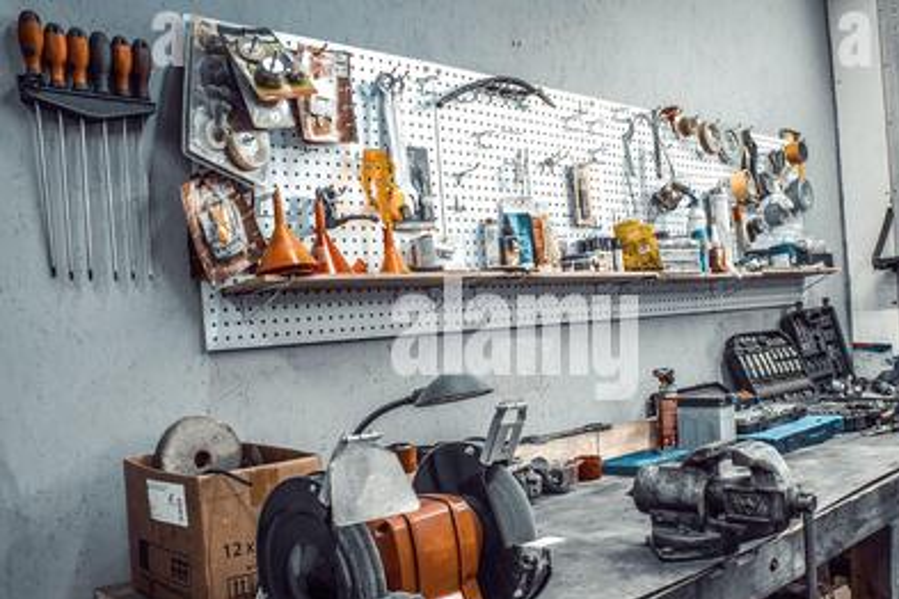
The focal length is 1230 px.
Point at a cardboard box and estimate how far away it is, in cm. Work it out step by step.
Position in the image: (202, 533)
Edge pixels: (147, 595), (275, 449)
Apparent span = √((275 - 147)² + (595 - 449)²) = 194 px
Actual span ≈ 27.0 cm
Depth = focal length · actual span / apparent span = 1230 · 27.0 / 194 = 171.2 cm
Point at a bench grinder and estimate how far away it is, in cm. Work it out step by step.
Position in the image: (394, 561)
Edge pixels: (264, 590), (534, 531)
Apparent span = √((534 - 264)² + (590 - 531)²) = 276 px
Actual span ≈ 33.9 cm
Depth = focal length · actual span / apparent span = 1230 · 33.9 / 276 = 151.1 cm
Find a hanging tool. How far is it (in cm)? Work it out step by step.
Position in the image: (37, 69)
Edge pixels: (28, 10), (53, 275)
Apparent span = √((53 - 28)² + (275 - 10)²) = 266 px
Actual span ≈ 39.4 cm
Depth = focal length · actual span / apparent span = 1230 · 39.4 / 266 = 182.2 cm
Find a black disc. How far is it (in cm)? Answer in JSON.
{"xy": [321, 584], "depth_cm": 150.3}
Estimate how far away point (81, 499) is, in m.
1.907
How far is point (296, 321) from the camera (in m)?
2.162
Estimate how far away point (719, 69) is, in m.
3.389
